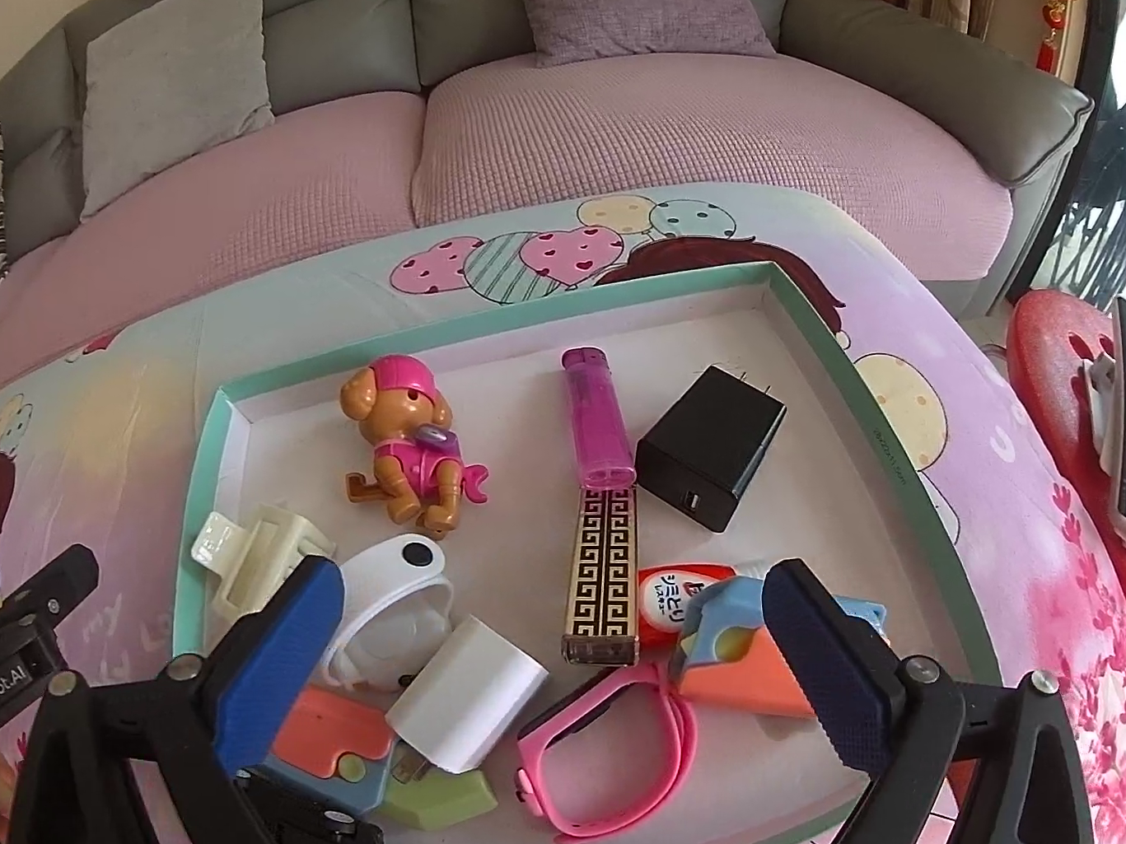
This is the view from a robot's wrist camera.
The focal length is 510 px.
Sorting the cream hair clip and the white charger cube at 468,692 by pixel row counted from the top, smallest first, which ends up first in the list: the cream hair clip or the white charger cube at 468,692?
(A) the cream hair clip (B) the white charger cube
(A) the cream hair clip
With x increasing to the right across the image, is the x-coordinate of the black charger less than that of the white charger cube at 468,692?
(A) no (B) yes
(A) no
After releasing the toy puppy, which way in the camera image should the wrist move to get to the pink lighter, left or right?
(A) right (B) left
(A) right
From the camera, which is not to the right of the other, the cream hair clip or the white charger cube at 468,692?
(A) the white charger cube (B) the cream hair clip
(B) the cream hair clip
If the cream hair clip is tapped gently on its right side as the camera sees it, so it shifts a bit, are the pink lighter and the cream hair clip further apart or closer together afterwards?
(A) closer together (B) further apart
(B) further apart
